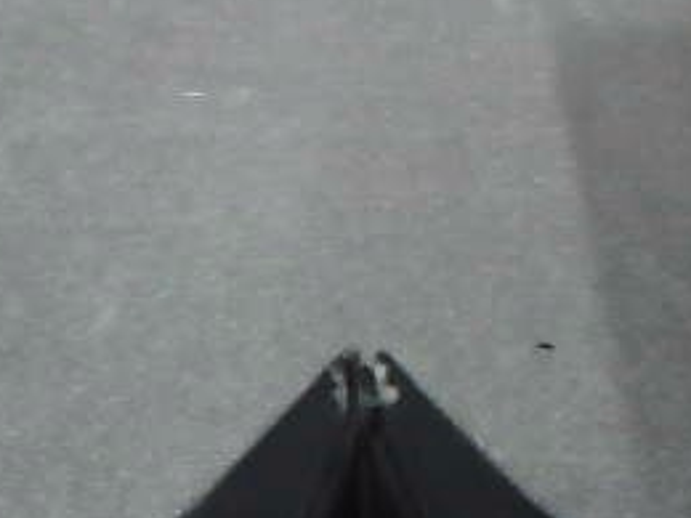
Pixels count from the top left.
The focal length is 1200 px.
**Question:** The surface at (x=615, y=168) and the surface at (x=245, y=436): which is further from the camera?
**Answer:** surface at (x=615, y=168)

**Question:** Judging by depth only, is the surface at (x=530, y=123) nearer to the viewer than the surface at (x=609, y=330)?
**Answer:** no

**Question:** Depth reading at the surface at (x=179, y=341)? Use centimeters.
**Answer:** 31.1

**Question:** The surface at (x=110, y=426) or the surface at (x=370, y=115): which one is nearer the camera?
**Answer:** surface at (x=110, y=426)

